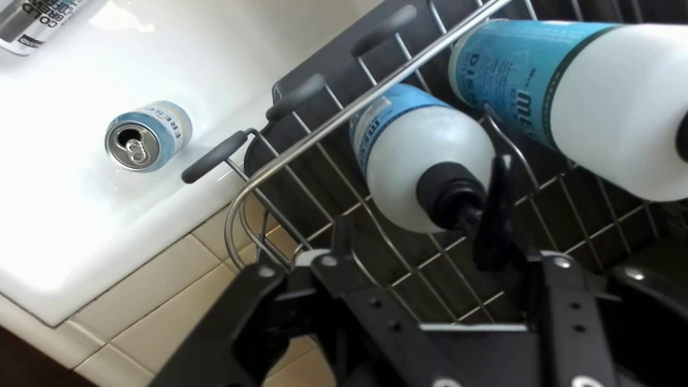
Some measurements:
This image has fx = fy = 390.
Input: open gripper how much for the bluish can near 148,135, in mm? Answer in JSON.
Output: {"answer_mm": 65}
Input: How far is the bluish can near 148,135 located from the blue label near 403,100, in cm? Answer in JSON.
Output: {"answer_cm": 30}
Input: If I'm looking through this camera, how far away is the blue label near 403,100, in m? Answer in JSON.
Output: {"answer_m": 0.22}
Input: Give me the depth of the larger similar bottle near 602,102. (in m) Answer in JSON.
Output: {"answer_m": 0.16}
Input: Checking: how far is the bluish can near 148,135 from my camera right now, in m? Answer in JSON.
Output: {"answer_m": 0.41}
